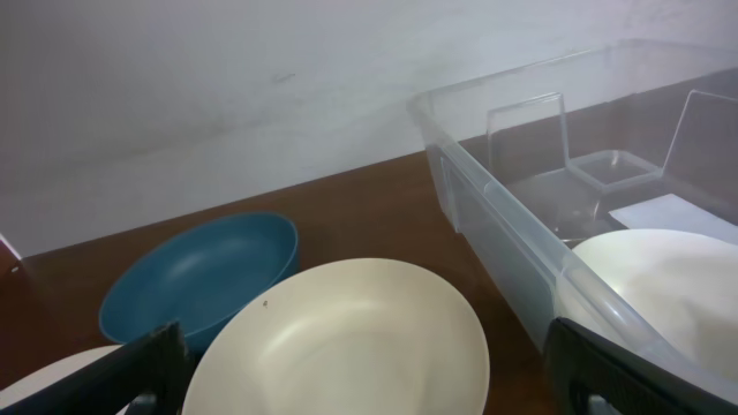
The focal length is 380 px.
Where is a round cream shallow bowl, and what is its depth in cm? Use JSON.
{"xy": [358, 341], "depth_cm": 31.5}
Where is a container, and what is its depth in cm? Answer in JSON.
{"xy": [588, 133], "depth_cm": 46.2}
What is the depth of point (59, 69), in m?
0.504
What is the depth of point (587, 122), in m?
0.455
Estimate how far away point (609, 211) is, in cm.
38.3
